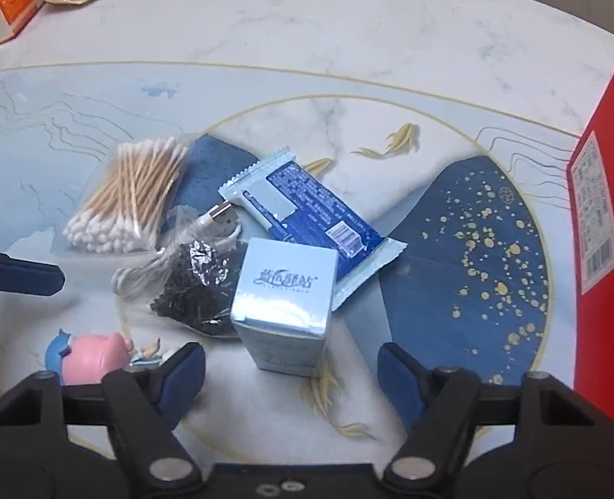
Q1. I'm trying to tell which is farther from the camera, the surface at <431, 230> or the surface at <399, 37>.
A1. The surface at <399, 37>

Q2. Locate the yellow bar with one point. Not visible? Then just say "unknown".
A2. unknown

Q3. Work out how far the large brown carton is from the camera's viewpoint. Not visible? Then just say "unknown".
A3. unknown

